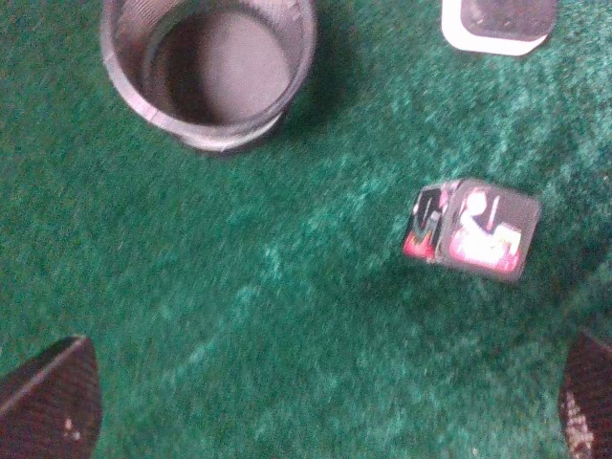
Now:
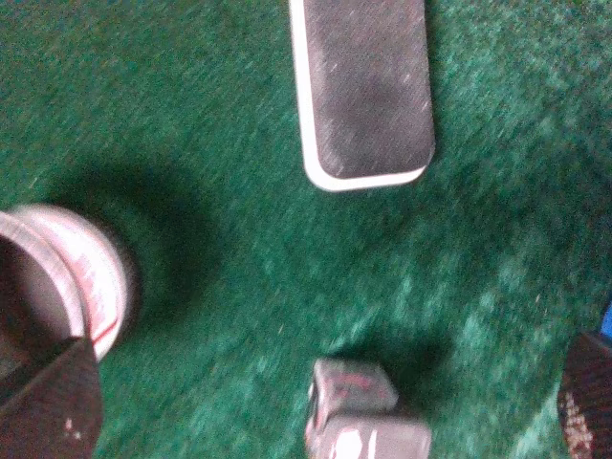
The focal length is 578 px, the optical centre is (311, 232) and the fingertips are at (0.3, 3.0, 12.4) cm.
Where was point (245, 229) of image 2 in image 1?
[382, 69]
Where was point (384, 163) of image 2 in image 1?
[515, 24]
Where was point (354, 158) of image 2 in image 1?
[492, 14]
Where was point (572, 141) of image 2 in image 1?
out of view
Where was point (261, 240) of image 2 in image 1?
[393, 81]
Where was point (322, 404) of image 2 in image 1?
[448, 186]
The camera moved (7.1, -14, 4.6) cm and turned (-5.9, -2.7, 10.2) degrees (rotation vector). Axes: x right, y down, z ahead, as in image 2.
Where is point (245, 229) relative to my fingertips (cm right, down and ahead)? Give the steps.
Same point in image 1: (382, 69)
Lens distortion: small
Without the rotation = (382, 69) rotated by (5.9, 2.7, -10.2) degrees = (376, -11)
Disparity in y = -11 − 229 = -240 px
Pixels from centre = -11 − 232 = -243 px
Depth = (focal length × move down − pixels from centre × move ahead) / disparity = (578 × (-14) − (-243) × 4.6) / (-240) = (-8092 − (-1117.8)) / (-240) = -6974.2 / (-240) = 29.1 cm
Right of the camera = (x − centre x) × depth / focal length = (245 − 311) × 29.1 / 578 = -3.3 cm
Down from the camera = (y − centre y) × depth / focal length = (229 − 232) × 29.1 / 578 = -0.2 cm
From the fingertips = (right, down, depth) − fingertips = (-3.3, -0.2, 29.1) − (0.3, 3.0, 12.4) = (-3.6, -3.2, 16.7) cm
Between the fingers? no
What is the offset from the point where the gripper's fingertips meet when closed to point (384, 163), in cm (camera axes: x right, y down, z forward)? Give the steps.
Same point in image 1: (515, 24)
Lens distortion: small
Without the rotation = (515, 24) rotated by (5.9, 2.7, -10.2) degrees = (508, -88)
Disparity in y = -88 − 163 = -251 px
Pixels from centre = -88 − 232 = -320 px
Depth = (focal length × move down − pixels from centre × move ahead) / disparity = (578 × (-14) − (-320) × 4.6) / (-251) = (-8092 − (-1472)) / (-251) = -6620 / (-251) = 26.4 cm
Right of the camera = (x − centre x) × depth / focal length = (384 − 311) × 26.4 / 578 = 3.3 cm
Down from the camera = (y − centre y) × depth / focal length = (163 − 232) × 26.4 / 578 = -3.2 cm
From the fingertips = (right, down, depth) − fingertips = (3.3, -3.2, 26.4) − (0.3, 3.0, 12.4) = (3.0, -6.2, 14.0) cm
Between the fingers? no
